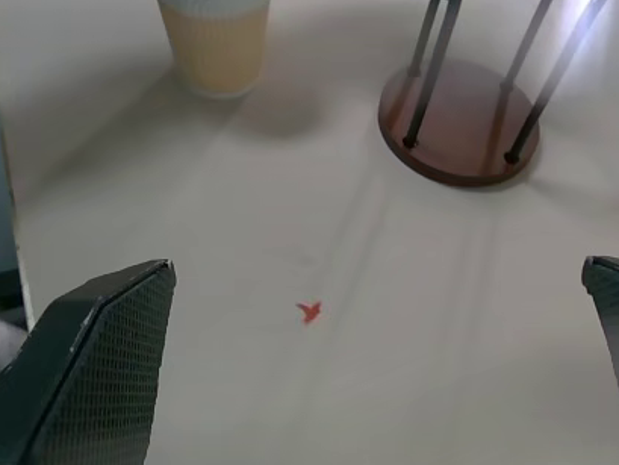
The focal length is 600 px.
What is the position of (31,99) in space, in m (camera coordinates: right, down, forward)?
(-0.174, -0.083, 0.374)

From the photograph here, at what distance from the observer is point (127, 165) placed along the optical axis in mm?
351

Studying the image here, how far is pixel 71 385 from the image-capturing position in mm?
65

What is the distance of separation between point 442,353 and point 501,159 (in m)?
0.137

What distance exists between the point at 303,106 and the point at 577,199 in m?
0.182

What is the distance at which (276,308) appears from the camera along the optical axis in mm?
306

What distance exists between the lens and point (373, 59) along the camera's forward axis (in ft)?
1.368

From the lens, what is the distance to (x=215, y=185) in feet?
1.140

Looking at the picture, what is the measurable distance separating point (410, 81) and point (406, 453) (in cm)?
24.4

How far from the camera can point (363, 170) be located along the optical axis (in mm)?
363

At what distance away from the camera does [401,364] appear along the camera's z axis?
0.974ft

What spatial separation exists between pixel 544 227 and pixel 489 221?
0.108ft

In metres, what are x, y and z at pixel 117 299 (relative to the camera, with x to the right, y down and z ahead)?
(-0.025, 0.009, 0.080)

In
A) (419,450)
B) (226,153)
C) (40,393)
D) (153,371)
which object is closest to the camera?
(40,393)

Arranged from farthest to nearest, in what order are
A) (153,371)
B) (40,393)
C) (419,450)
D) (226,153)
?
(226,153) → (419,450) → (153,371) → (40,393)

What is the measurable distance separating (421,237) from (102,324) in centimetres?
28.0

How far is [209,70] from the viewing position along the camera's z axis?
14.28 inches

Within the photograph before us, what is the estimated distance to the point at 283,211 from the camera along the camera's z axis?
1.119 ft

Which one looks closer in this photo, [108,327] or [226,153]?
[108,327]

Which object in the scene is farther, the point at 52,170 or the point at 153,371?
the point at 52,170

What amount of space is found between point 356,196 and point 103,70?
0.615 feet

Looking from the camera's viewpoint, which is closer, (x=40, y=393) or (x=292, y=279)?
(x=40, y=393)

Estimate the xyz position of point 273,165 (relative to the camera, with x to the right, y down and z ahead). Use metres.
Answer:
(-0.022, -0.040, 0.359)
